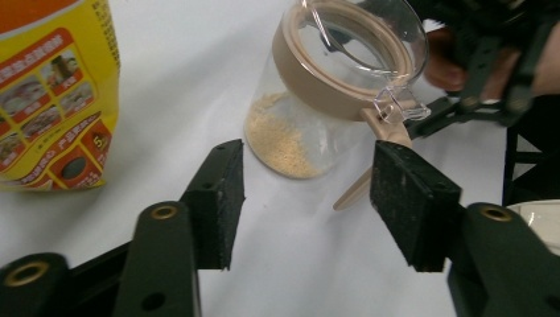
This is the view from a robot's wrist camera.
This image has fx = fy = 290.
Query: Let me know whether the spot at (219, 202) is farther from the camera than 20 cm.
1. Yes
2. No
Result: 2.
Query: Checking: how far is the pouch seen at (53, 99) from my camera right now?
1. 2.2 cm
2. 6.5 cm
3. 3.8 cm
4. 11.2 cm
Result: 4.
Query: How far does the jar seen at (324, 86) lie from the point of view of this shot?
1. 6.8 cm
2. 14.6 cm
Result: 2.
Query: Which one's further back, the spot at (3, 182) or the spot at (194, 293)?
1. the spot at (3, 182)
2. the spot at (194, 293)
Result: 1.
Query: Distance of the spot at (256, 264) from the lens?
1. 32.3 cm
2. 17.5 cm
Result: 2.
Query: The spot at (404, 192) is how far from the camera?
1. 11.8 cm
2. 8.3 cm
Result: 2.
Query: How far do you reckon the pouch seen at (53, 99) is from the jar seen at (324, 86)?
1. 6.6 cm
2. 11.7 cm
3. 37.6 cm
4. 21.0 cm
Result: 2.
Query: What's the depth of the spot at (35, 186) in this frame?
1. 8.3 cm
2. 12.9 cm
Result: 2.
